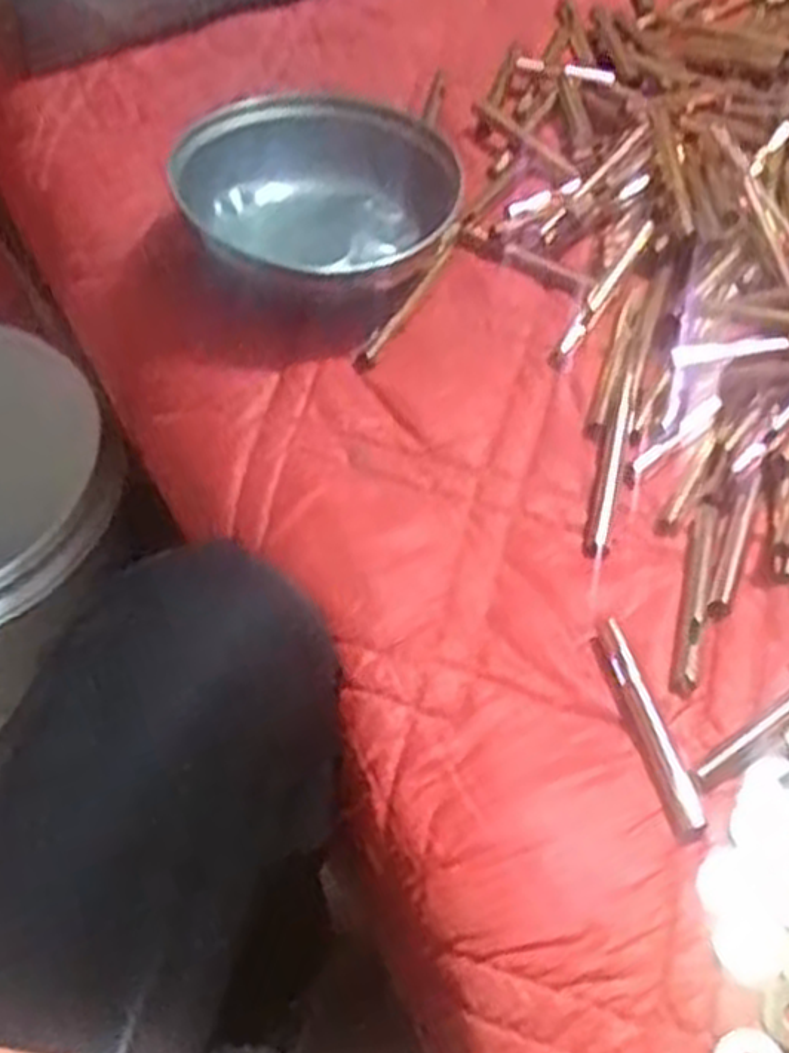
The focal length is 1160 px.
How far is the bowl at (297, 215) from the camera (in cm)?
58.5
